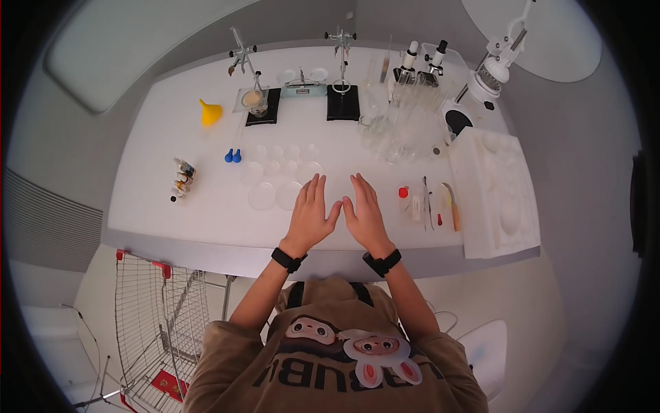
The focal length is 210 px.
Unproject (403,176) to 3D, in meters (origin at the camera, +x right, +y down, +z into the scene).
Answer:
(0.269, -0.099, 0.685)

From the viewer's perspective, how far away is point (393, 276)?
39.1cm

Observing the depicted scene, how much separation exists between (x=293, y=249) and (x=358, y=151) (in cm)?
44.8

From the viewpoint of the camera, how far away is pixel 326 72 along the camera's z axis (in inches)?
27.80

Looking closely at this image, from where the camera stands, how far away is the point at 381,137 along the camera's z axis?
2.273ft

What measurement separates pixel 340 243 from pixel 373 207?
269 millimetres

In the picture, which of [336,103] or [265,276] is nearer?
[265,276]

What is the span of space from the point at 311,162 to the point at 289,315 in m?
0.48

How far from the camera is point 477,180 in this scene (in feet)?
1.82

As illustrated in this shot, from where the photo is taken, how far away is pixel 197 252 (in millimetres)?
690

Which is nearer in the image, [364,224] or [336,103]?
[364,224]

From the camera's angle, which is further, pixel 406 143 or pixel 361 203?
pixel 406 143

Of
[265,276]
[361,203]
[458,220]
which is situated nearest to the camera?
[265,276]

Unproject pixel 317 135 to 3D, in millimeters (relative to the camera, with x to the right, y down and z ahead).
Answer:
(-29, -252, 737)

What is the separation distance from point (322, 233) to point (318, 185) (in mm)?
108

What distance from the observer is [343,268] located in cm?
64.6

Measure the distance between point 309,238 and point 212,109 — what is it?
74.5 cm

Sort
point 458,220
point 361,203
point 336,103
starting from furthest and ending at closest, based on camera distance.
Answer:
point 336,103
point 458,220
point 361,203

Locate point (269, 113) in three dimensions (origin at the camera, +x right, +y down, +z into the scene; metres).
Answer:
(-0.219, -0.359, 0.758)

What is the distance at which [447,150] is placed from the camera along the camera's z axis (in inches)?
28.45

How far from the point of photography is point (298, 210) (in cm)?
44.6

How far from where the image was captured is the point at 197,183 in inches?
27.97

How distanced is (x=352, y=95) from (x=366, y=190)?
60.2cm
